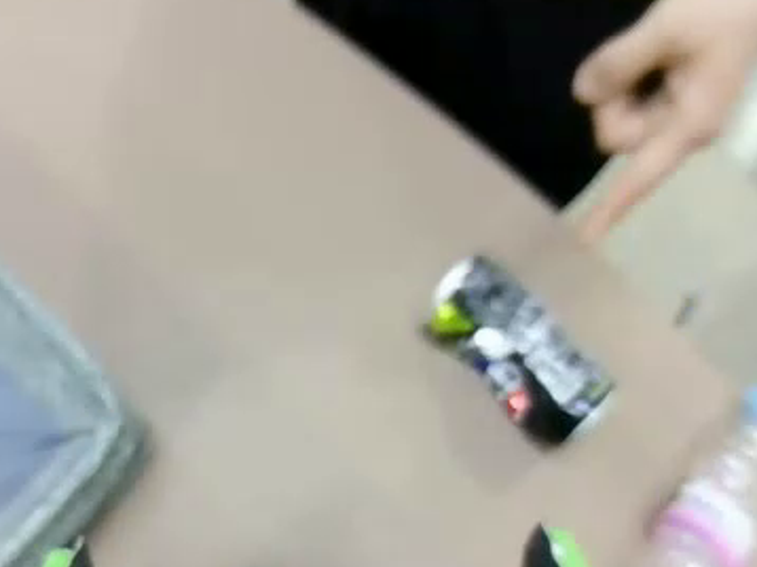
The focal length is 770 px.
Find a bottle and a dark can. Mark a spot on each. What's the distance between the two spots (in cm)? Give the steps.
Bottle: at (698, 527), depth ≈ 36.5 cm
Dark can: at (523, 364), depth ≈ 39.8 cm
Offset in the image plane ≈ 13.0 cm
Depth offset = 39.8 - 36.5 = 3.3 cm
Distance = √(offset in the image plane² + depth offset²) = √(13.0² + 3.3²) = 13.4 cm
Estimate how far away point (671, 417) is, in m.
0.428
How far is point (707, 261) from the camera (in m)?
1.506
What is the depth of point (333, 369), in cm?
43.4
